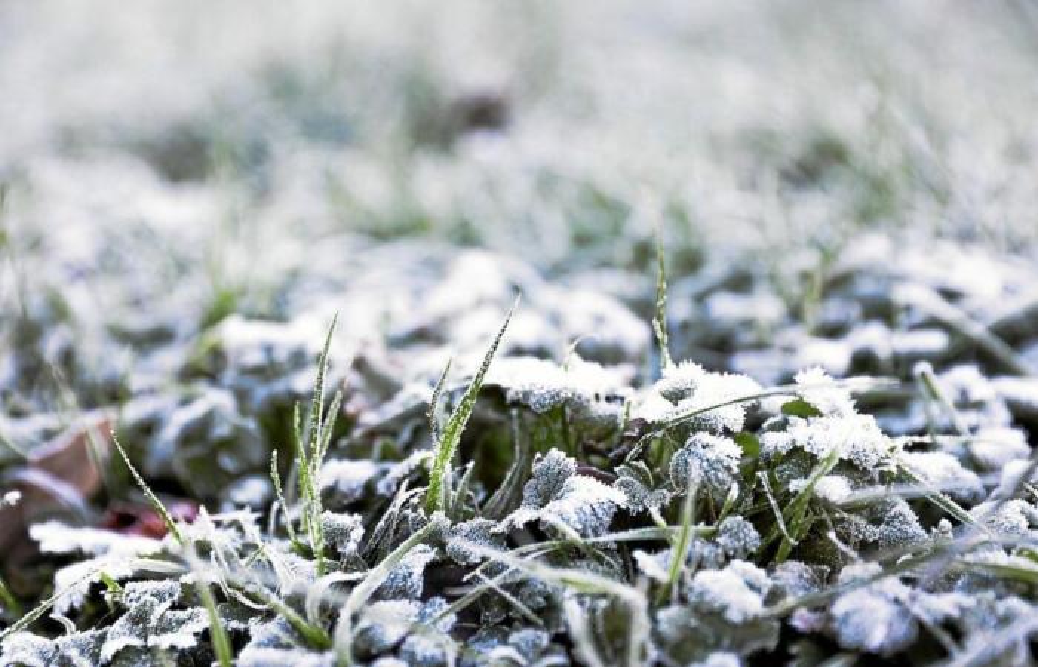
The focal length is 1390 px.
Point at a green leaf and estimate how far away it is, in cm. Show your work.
Location: (458, 427)
Edge pixels: (426, 512), (516, 297)
Span in the image = √((516 − 426)² + (512 − 297)²) = 233 px
Physical span ≈ 5.0 cm
Depth = focal length × physical span / span in the image = 1390 × 5.0 / 233 = 29.8 cm
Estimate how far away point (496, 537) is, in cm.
29.6
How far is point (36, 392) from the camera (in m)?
0.416
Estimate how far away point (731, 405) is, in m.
0.301
